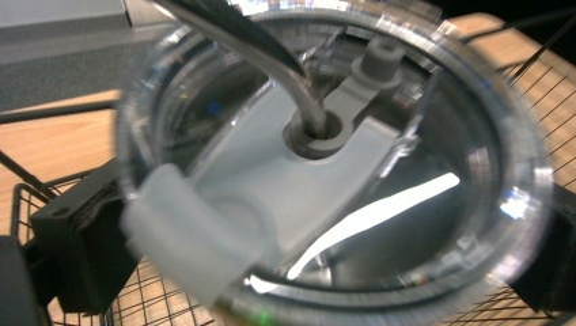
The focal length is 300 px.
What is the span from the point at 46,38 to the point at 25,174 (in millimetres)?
1631

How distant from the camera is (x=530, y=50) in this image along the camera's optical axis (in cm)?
39.8

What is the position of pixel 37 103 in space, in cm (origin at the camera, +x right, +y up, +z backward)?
(-93.1, 22.0, -108.5)

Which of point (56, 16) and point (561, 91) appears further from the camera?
point (56, 16)

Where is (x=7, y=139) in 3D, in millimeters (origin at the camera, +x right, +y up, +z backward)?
(-237, 20, -248)

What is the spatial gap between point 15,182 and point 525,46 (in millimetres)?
592

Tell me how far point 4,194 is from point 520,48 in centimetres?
59.0

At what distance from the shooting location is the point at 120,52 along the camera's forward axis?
1.306 m

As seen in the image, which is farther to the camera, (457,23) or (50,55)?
(50,55)

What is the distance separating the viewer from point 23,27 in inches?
49.95

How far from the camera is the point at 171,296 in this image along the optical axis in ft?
0.603

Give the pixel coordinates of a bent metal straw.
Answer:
(309,102)

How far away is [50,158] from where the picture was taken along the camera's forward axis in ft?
0.787

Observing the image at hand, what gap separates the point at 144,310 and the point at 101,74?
1323mm

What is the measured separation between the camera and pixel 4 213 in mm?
210

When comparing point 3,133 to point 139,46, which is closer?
point 3,133

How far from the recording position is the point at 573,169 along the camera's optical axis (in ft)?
0.917

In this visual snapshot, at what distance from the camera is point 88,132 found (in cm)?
25.9
